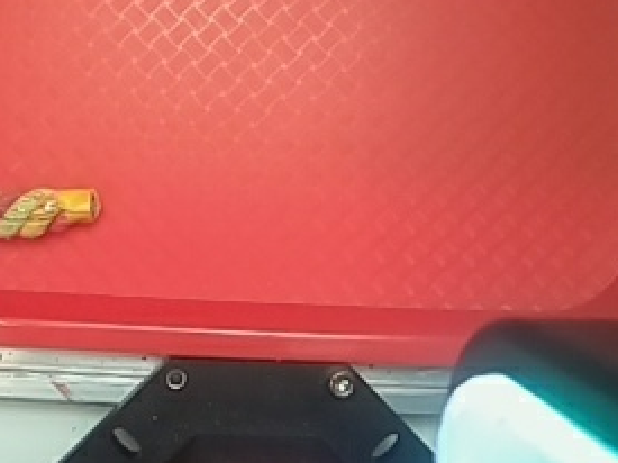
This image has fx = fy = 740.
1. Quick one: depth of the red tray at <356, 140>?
30.0 cm
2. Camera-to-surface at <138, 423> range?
27.5 cm
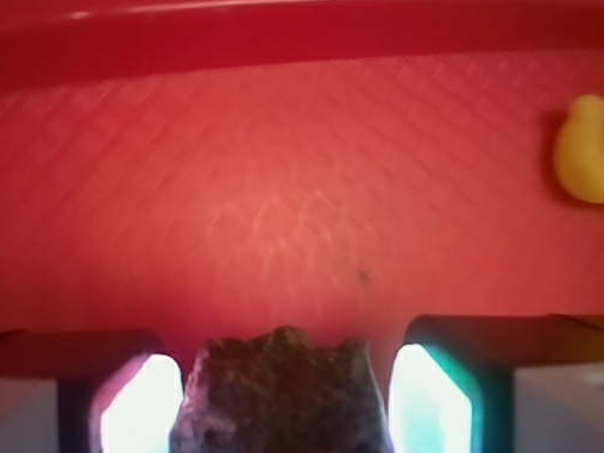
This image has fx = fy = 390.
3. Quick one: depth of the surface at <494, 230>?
11.5 cm
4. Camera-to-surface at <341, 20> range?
10.2 cm
